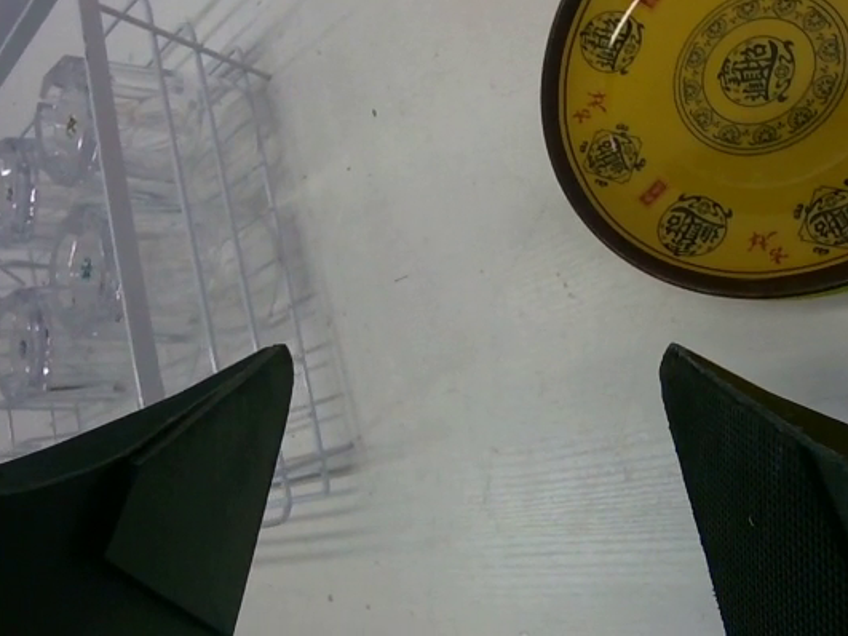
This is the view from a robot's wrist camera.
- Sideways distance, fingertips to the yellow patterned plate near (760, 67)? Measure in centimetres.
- From here, 9.3 centimeters to the right.
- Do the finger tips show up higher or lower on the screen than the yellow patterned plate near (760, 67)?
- The finger tips are lower in the photo.
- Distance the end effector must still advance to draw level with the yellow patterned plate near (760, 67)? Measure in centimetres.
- I'd say 9.5 centimeters.
